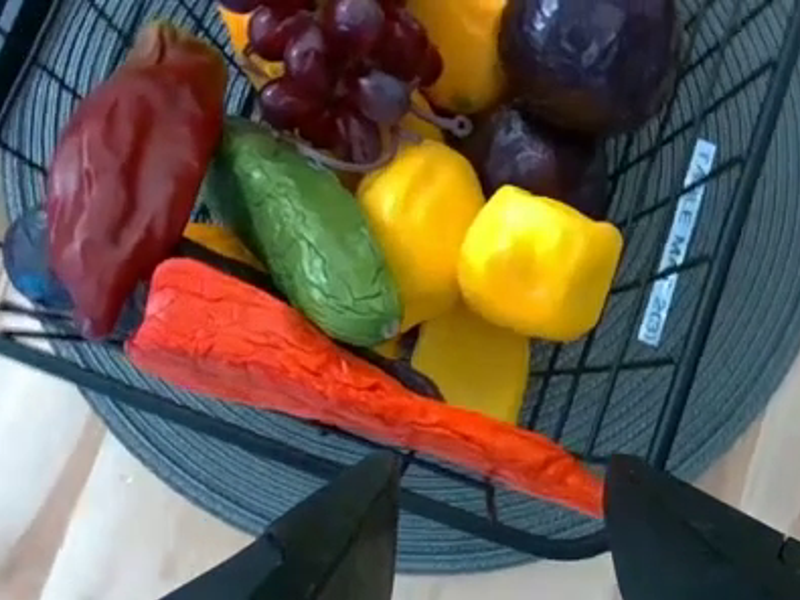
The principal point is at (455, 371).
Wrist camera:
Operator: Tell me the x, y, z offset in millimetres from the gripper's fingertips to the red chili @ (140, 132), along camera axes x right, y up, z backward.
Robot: (-101, 88, -78)
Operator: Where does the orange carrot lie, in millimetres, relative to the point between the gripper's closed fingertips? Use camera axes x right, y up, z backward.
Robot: (-68, 26, -57)
